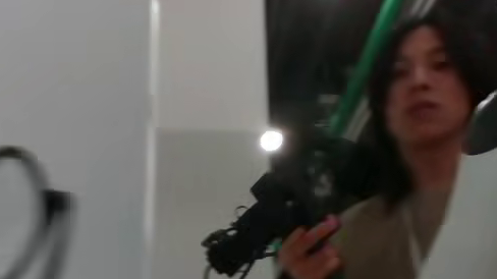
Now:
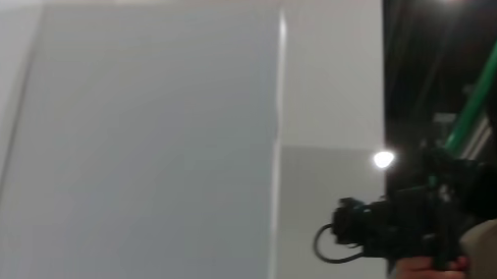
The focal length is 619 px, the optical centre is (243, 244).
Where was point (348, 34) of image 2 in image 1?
[229, 14]
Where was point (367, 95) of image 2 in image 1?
[249, 77]
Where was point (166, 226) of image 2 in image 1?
[32, 215]
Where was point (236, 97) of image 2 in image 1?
[105, 78]
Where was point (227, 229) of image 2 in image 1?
[99, 217]
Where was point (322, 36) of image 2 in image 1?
[203, 16]
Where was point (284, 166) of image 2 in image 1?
[169, 148]
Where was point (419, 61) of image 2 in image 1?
[302, 44]
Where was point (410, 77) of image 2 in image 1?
[295, 60]
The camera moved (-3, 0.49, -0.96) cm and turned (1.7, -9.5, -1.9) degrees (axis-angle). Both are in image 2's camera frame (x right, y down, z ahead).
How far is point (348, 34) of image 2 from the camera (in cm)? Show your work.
In image 1: (229, 14)
Lens distortion: small
Corrected for the turn = (229, 14) rotated by (-1.7, 9.5, 1.9) degrees = (339, 34)
Shift in x = 339 − 348 = -9 px, too small to triangulate
Depth by eye ≈ 225.5 cm
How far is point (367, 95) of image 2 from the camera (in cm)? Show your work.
In image 1: (249, 77)
Lens distortion: small
Corrected for the turn = (249, 77) rotated by (-1.7, 9.5, 1.9) degrees = (358, 96)
Shift in x = 358 − 367 = -9 px, too small to triangulate
Depth by eye ≈ 214.0 cm
